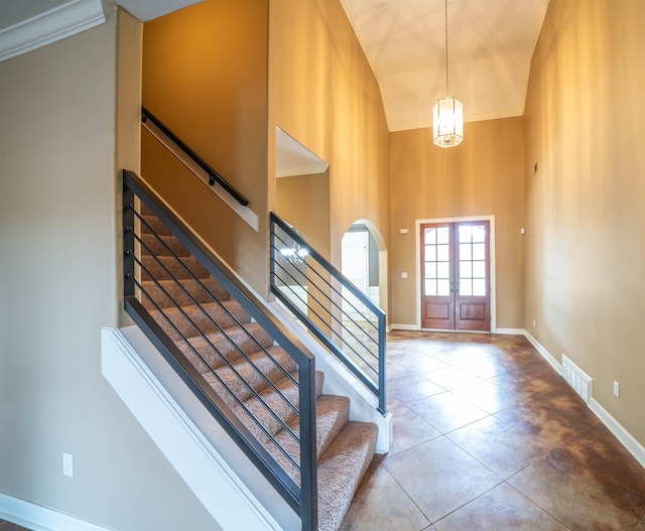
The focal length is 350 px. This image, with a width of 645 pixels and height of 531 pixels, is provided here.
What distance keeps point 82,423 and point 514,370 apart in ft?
15.3

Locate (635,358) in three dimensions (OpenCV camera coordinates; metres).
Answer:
(2.24, 0.66, 2.53)

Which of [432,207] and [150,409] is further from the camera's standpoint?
[432,207]

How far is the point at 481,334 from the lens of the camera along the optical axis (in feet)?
22.9

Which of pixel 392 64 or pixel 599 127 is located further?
pixel 392 64

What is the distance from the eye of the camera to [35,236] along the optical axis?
1.85 m

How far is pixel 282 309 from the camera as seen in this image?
286cm

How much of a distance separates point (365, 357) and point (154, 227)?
11.3 feet

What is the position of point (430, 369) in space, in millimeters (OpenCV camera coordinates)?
(1413, 1354, 4605)

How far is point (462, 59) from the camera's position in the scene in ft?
21.0

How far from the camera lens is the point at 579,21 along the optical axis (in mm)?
3572

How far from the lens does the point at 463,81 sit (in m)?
6.73

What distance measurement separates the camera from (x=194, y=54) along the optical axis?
10.3ft

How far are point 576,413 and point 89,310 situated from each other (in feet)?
13.0

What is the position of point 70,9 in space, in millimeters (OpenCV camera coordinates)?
(-1186, -1202, 1658)

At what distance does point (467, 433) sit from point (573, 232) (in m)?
2.53

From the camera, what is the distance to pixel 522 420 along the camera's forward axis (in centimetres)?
309

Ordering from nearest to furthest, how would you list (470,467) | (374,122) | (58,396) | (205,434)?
(205,434) → (58,396) → (470,467) → (374,122)

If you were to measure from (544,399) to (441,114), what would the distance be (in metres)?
3.91

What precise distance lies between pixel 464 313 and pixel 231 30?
250 inches

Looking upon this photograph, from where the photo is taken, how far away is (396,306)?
25.1 feet

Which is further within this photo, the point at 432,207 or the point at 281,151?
the point at 432,207

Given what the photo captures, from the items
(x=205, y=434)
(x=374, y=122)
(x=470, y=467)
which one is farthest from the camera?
(x=374, y=122)
